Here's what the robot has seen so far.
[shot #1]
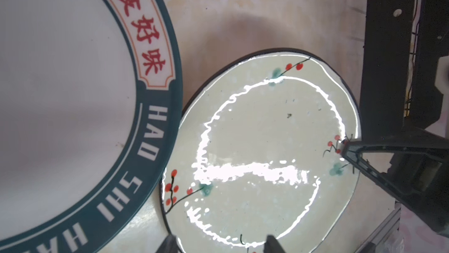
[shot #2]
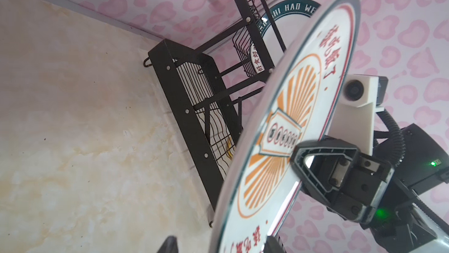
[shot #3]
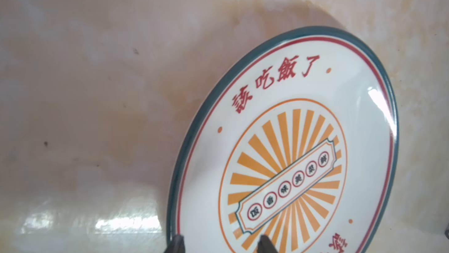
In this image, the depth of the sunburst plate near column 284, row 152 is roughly 15.1cm.
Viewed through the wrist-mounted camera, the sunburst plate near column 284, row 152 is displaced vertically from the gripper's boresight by 0.5cm up.
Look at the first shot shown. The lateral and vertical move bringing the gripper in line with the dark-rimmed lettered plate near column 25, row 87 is 10.3cm left and 5.6cm up.
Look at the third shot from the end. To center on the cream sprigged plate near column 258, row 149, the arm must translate right.
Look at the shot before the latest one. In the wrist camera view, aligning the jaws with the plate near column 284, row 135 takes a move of 4.6cm right and 1.9cm up.
